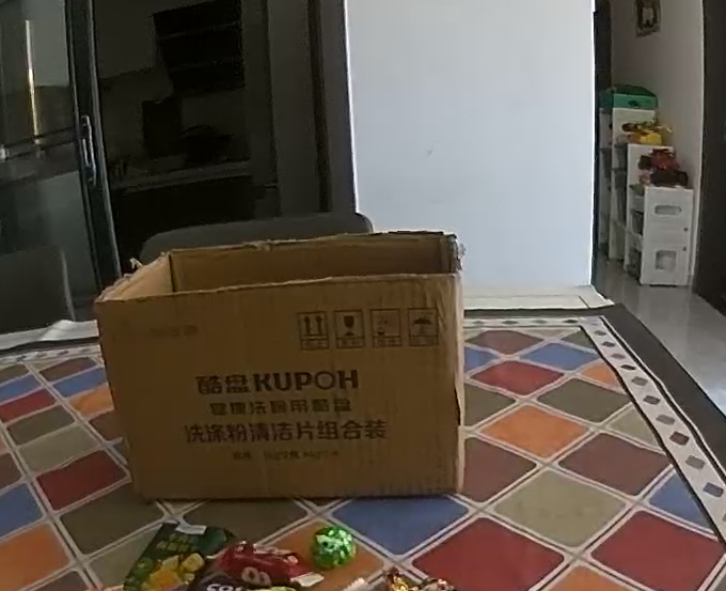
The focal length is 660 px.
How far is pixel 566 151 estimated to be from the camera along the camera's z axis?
5.192ft

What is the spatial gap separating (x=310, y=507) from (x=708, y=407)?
351mm

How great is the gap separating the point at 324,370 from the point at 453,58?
133.6 centimetres

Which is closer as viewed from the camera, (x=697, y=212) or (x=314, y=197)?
(x=314, y=197)

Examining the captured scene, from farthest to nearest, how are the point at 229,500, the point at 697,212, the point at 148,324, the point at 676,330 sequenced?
the point at 697,212 → the point at 676,330 → the point at 229,500 → the point at 148,324

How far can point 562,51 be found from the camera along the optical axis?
4.975 ft

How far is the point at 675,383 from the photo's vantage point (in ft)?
1.849

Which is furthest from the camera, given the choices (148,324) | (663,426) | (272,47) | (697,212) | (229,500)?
(697,212)

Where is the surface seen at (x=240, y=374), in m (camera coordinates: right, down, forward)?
(-0.075, 0.047, 0.399)

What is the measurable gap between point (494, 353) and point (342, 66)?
111.1 cm

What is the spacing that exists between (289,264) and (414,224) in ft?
3.806

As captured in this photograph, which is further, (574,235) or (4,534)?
(574,235)

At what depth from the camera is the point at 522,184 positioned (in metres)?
1.617

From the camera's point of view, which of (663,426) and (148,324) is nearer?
(148,324)

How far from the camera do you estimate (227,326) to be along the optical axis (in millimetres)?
390

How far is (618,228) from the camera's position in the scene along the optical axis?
13.155 feet

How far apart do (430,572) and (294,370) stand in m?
0.144

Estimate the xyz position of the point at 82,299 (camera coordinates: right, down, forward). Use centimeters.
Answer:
(-86.5, -2.5, 192.5)

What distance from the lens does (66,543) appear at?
39.8 cm

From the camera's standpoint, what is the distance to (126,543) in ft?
1.292

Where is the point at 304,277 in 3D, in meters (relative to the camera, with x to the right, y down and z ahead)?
(-0.046, -0.015, 0.526)

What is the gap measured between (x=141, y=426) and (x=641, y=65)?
4544 mm

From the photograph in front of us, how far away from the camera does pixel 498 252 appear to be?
1.668 m
